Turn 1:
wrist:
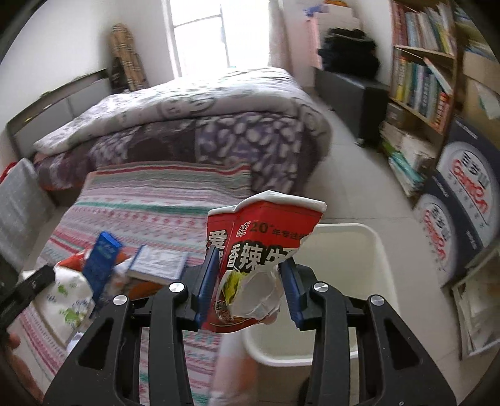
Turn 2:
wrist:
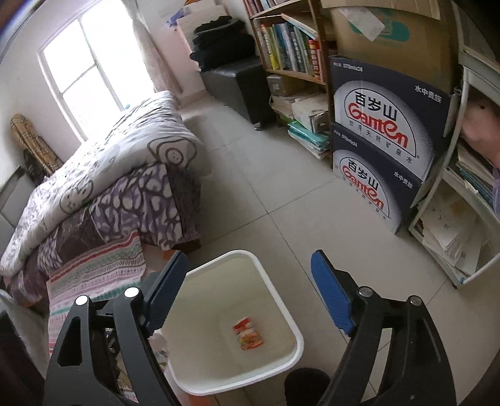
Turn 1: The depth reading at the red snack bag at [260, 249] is 100 millimetres.
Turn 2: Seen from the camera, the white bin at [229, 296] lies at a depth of 394 millimetres.
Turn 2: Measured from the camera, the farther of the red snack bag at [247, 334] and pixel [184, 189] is pixel [184, 189].
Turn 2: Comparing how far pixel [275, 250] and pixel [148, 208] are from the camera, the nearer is pixel [148, 208].
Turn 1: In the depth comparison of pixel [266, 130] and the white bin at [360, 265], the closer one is the white bin at [360, 265].
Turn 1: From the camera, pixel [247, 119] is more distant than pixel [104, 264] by 240 millimetres.
